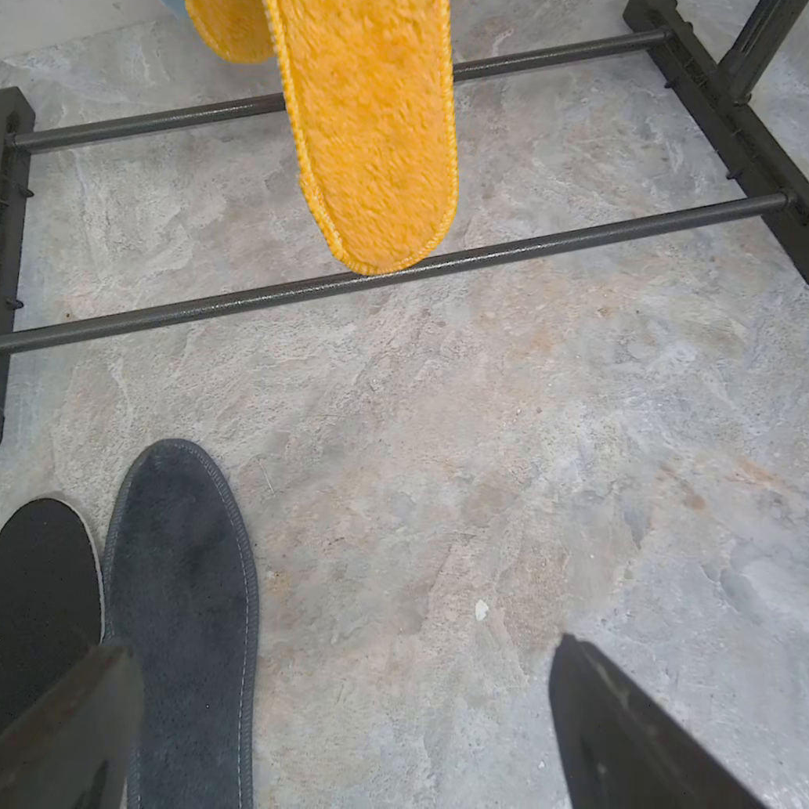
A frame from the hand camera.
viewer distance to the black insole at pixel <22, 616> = 0.270 m
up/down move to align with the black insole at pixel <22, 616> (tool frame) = Down: 0.143 m
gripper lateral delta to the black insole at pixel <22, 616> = Left: 0.167 m
